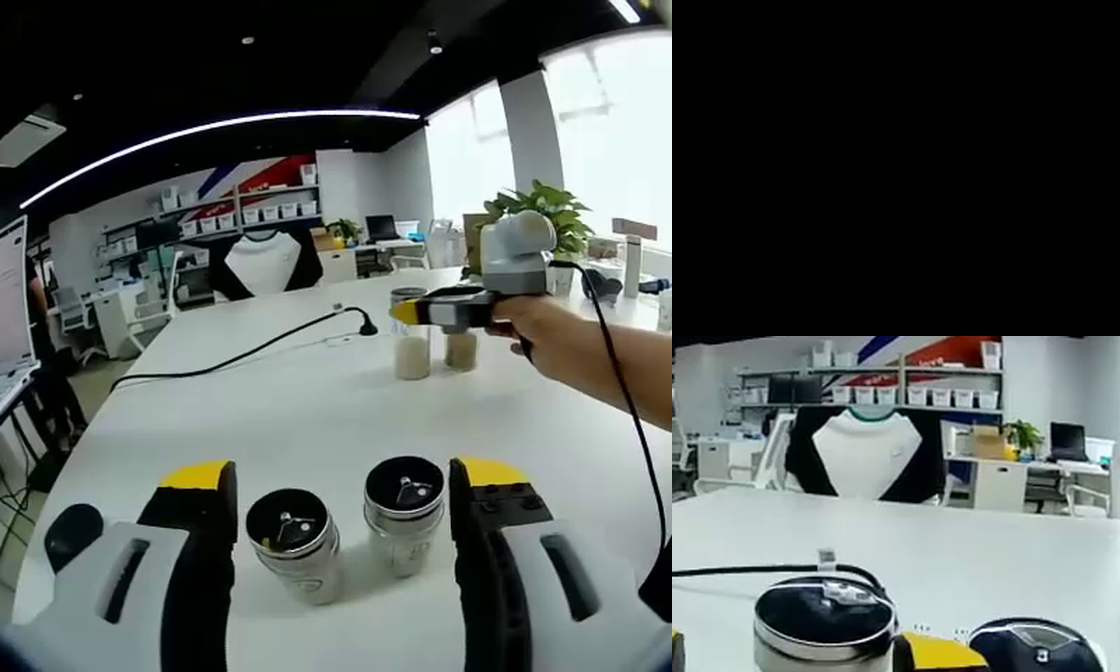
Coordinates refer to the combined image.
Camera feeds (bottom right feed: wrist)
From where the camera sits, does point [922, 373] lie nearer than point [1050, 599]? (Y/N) N
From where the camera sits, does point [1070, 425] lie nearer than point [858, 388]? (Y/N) Y
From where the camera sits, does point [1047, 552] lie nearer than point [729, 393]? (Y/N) Y
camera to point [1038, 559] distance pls About 56 cm
